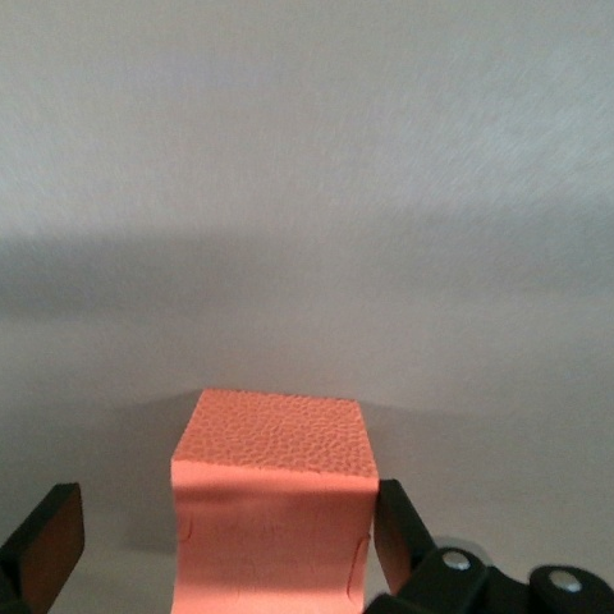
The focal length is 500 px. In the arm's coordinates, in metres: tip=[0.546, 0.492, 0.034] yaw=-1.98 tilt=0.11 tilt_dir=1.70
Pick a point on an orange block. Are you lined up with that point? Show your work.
Orange block: at (275, 512)
Going straight down, the gripper lands at: (229, 489)
Offset right in the image ~ 0.017 m
Offset up in the image ~ 0.004 m
Image right, in the arm's axes = (cos(yaw), sin(yaw)) = (cos(-1.98), sin(-1.98)) = (-0.398, -0.917)
Image up, in the arm's axes = (-sin(yaw), cos(yaw)) = (0.917, -0.398)
Move = offset right * image right + offset up * image up = 0.017 * (-0.398, -0.917) + 0.004 * (0.917, -0.398) = (-0.003, -0.017) m
Goal = tip + move = (0.546, 0.492) + (-0.003, -0.017) = (0.543, 0.475) m
Length of the move = sqrt((-0.003)**2 + (-0.017)**2) = 0.017 m
Lined up (within 0.02 m)? 0.017 < 0.02, so yes
